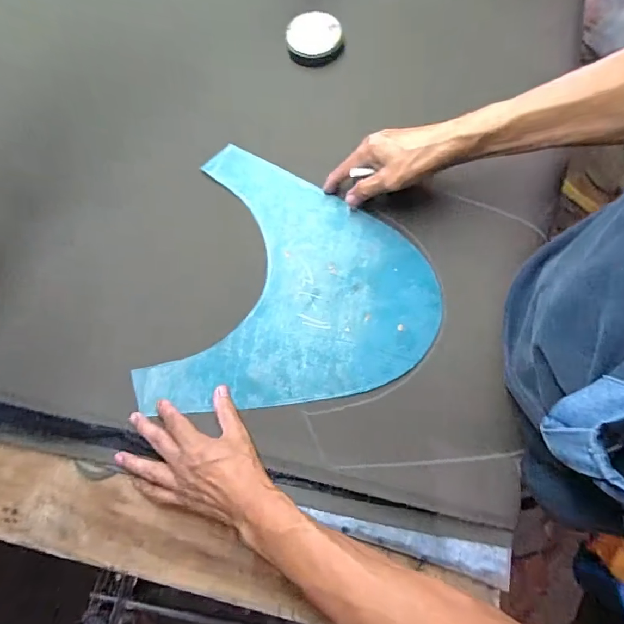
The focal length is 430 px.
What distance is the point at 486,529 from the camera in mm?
417

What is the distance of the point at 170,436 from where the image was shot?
432 millimetres

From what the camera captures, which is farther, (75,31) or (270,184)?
(75,31)

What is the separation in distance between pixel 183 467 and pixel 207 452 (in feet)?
0.094

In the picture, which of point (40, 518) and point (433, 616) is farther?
point (40, 518)

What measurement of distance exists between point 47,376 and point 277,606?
336 mm

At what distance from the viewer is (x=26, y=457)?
46.4 centimetres

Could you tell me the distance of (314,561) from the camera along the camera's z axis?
1.119ft

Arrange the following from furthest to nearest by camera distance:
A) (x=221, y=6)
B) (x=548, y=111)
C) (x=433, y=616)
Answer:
(x=221, y=6)
(x=548, y=111)
(x=433, y=616)

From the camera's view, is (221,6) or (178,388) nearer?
(178,388)

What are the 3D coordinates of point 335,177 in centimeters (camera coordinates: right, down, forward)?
(2.8, -16.1, 51.0)

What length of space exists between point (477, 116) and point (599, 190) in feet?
0.878

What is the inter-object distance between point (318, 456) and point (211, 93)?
0.669 meters

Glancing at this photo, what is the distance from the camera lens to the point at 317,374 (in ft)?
1.531

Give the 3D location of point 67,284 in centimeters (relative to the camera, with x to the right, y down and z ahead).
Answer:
(-28.6, -3.3, 49.2)

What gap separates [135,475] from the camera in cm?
43.7

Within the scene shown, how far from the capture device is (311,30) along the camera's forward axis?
23.19 inches

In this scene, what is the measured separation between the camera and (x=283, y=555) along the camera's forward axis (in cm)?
35.6

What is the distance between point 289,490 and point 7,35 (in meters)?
0.808

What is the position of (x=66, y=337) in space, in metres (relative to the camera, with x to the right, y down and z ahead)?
(-0.282, 0.029, 0.484)

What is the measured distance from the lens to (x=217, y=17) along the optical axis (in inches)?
26.32

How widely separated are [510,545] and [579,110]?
40.7 centimetres

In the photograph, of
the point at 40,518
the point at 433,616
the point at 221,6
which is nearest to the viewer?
the point at 433,616
